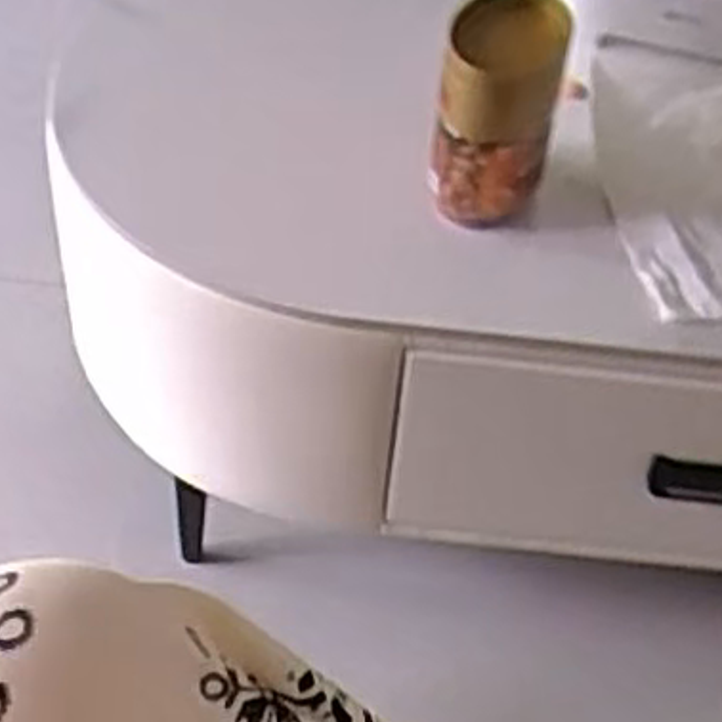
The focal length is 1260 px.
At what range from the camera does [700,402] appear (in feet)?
2.739

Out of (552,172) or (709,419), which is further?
(552,172)

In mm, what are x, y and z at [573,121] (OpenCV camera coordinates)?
(166, -185, 997)

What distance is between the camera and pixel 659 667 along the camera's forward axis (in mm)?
1015

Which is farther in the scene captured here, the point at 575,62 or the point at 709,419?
the point at 575,62

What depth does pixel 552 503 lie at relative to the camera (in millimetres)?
916

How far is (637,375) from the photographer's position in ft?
2.723

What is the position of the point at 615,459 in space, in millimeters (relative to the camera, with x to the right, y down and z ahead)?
(179, 69, 878)

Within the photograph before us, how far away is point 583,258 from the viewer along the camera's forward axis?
891 millimetres

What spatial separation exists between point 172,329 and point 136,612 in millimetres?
535

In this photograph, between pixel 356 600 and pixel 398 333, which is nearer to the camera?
pixel 398 333

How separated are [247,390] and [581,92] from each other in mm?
349

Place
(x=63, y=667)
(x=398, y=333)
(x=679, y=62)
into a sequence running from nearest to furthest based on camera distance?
(x=63, y=667) → (x=398, y=333) → (x=679, y=62)

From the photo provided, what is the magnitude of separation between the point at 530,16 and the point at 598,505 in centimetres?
34.1

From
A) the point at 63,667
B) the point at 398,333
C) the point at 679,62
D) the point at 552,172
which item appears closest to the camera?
the point at 63,667

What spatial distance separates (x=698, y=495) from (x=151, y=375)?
40.5 centimetres

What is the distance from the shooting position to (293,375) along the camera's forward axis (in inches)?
34.22

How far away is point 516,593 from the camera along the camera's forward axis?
1.058 metres

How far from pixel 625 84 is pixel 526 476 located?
11.65 inches

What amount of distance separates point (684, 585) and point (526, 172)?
1.205 feet

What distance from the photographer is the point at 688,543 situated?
0.941 meters

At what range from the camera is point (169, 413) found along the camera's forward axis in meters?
0.939

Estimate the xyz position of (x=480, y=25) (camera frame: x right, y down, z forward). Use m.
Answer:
(0.078, -0.216, 0.839)
